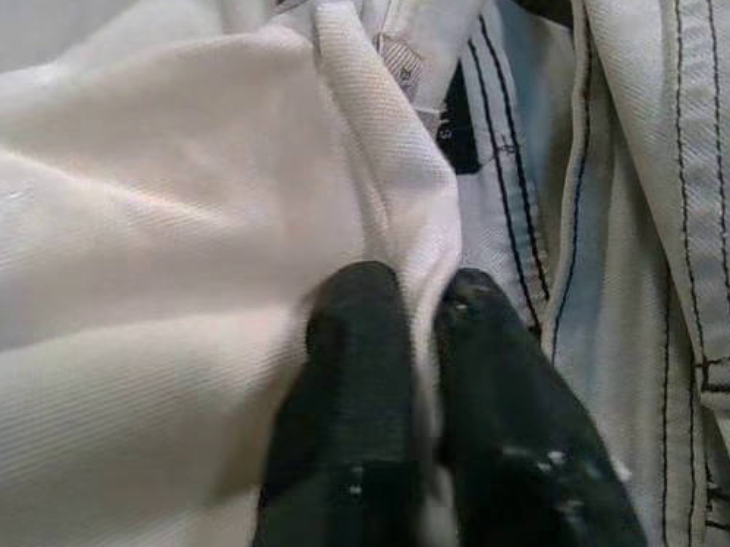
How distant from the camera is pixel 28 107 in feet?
0.32

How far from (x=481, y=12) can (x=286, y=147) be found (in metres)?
0.05

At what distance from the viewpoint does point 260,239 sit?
0.10m

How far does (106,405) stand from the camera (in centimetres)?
7.5

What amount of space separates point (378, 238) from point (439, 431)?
3.4 centimetres

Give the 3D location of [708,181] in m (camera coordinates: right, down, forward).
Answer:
(0.049, -0.013, 0.084)

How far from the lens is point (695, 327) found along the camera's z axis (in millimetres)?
84

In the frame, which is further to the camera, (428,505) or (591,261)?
(591,261)

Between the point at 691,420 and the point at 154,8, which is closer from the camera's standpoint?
the point at 691,420

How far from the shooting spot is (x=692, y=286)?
84 mm

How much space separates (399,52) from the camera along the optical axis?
107 mm

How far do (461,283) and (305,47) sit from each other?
2.06 inches

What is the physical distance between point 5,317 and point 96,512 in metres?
0.03

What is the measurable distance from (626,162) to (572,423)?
0.190 feet

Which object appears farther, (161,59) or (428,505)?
(161,59)

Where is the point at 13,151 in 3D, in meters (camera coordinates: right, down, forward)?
(-0.058, -0.020, 0.098)

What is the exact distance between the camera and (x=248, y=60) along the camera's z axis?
0.10 m

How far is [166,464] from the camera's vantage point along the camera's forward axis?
0.08 m

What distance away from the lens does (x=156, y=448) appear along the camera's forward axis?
0.08 meters

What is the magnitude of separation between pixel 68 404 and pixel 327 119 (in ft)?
0.19

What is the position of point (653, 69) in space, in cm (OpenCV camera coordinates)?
(4.6, -3.3, 9.4)
